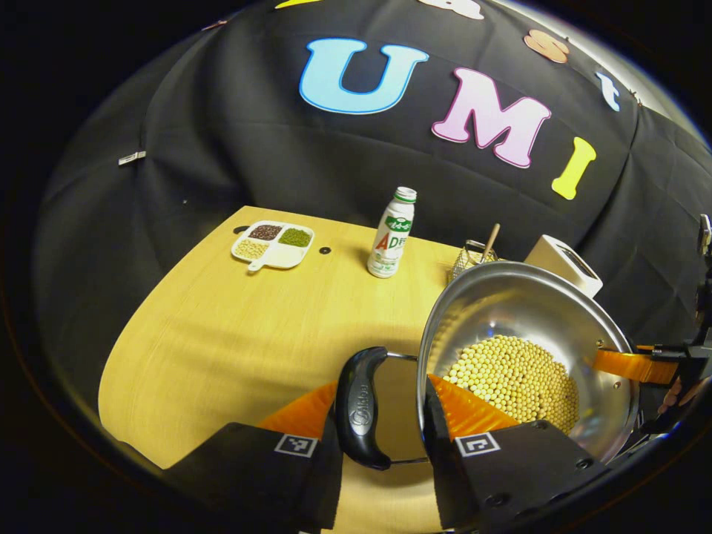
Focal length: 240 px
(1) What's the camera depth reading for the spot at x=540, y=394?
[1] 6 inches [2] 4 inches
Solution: 1
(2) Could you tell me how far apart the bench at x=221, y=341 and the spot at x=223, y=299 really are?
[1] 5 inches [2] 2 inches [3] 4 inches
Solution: 3
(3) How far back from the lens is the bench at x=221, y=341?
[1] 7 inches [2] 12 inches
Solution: 2
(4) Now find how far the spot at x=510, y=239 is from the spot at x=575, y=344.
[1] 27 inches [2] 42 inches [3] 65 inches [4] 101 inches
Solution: 1
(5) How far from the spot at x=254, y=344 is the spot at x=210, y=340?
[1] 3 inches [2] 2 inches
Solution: 1
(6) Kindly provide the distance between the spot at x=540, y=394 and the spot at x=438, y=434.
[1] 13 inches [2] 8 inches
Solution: 2
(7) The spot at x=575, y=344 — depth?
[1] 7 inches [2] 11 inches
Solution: 1
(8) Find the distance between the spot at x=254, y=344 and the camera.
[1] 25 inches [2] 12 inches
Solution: 2
